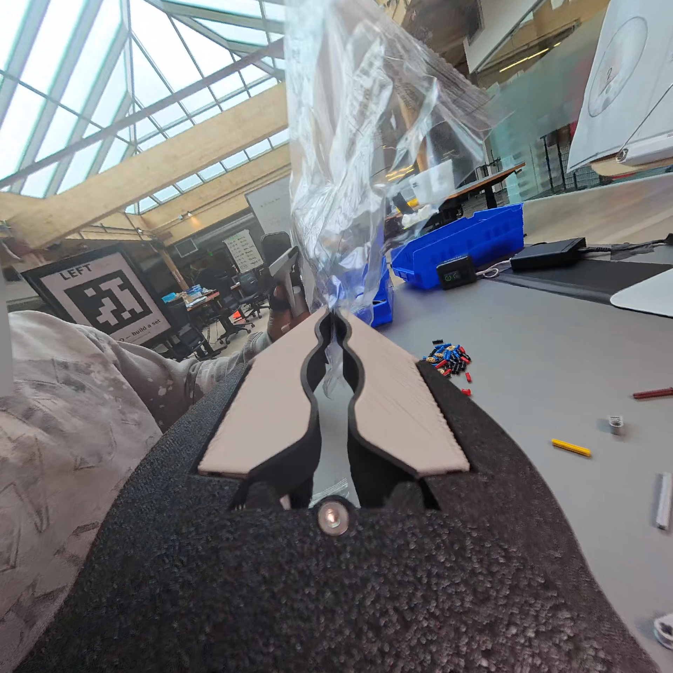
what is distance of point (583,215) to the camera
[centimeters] 306.5
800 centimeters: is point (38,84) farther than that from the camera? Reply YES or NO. NO
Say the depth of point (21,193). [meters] 4.878
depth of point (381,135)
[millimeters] 125
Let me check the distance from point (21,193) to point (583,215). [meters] 8.399
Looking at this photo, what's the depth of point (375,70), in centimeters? 12.5
